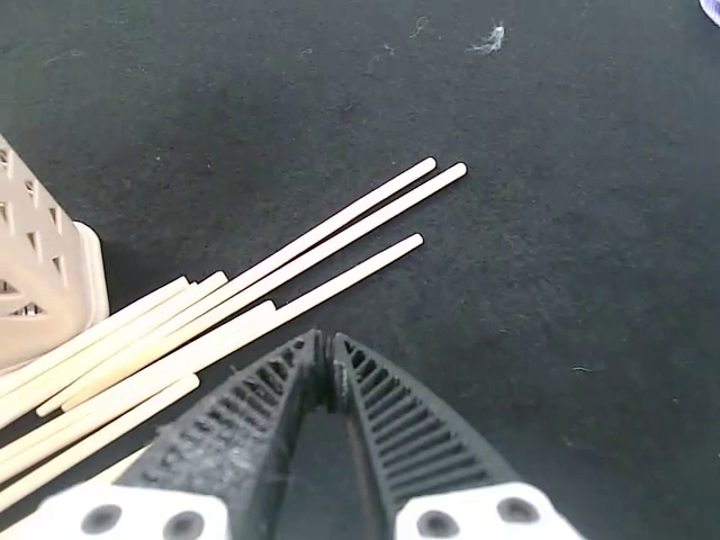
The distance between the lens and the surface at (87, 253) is 21.5cm.
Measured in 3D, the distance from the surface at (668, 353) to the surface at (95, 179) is 25.7cm.
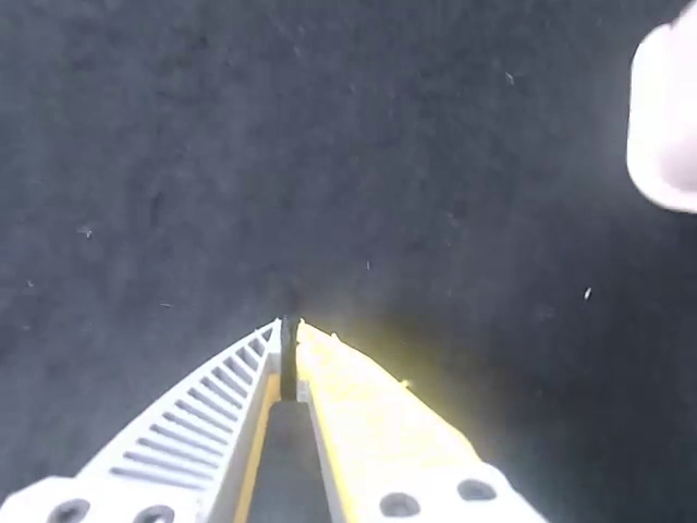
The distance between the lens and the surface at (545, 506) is 15.6cm.
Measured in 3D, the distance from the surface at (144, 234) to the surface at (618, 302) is 16.7cm.
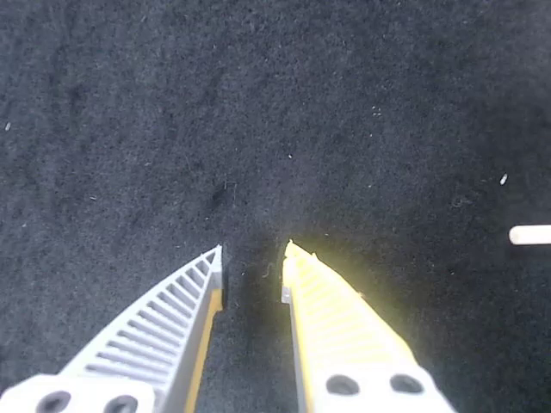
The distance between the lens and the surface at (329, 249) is 13.8cm.
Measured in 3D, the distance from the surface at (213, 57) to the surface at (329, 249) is 8.0cm.
